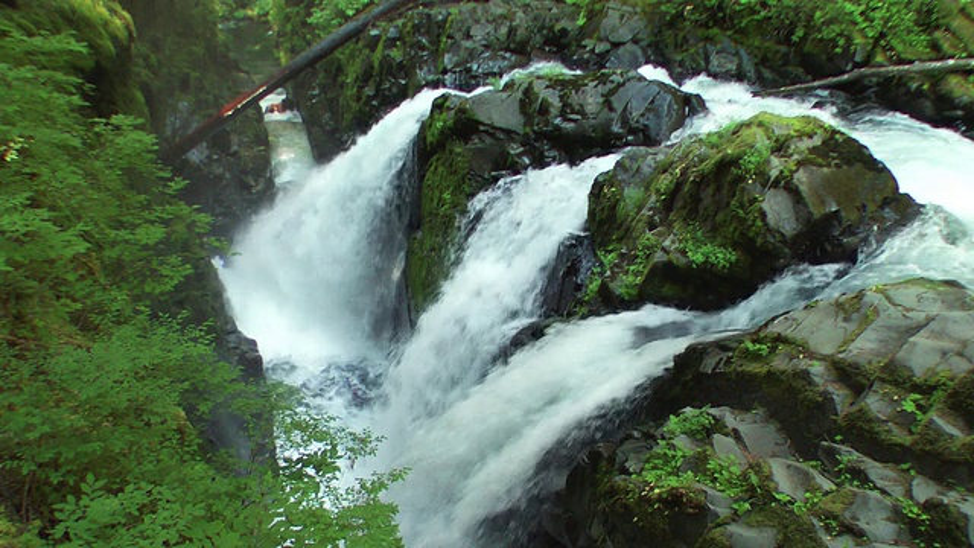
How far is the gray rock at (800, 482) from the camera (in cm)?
333.4
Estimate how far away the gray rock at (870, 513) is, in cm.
301.6
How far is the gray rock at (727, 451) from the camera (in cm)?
364.5
